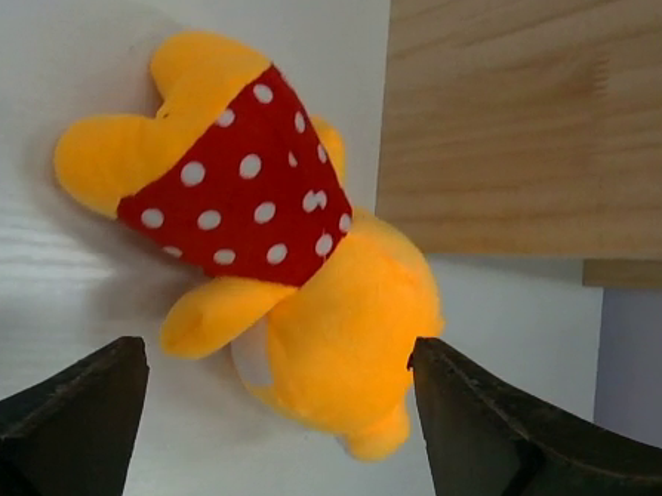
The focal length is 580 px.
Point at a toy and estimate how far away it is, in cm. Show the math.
Pixel: (322, 298)
Edge pixels: (161, 327), (347, 200)
Apparent size = sqrt((347 - 161)^2 + (327 - 200)^2) = 225 px
True size: about 9.0 cm
Depth = focal length * true size / apparent size = 580 * 9.0 / 225 = 23.2 cm
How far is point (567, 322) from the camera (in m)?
0.619
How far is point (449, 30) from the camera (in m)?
0.336
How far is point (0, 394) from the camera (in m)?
0.211
